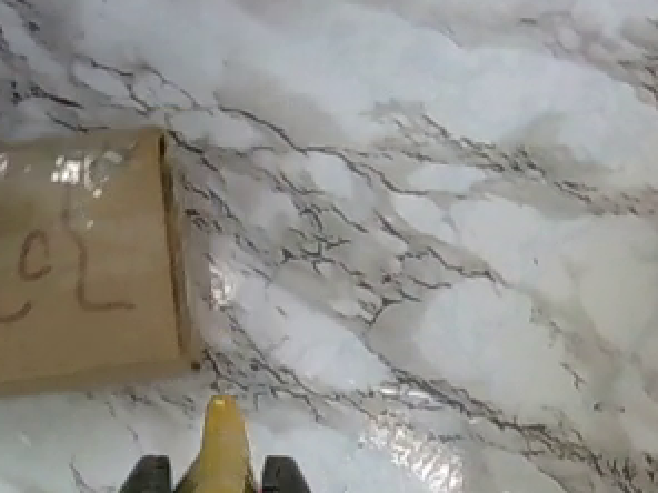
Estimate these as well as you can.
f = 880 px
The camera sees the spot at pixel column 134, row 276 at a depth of 10.1 inches.
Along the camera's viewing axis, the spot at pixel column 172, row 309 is 10.1 inches out.
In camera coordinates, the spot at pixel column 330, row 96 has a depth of 13.8 inches.
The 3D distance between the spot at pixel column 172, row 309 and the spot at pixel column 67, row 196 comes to 1.8 inches.
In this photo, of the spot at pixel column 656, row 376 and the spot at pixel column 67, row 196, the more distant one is the spot at pixel column 656, row 376.
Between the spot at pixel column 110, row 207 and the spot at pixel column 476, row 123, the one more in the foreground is the spot at pixel column 110, row 207.
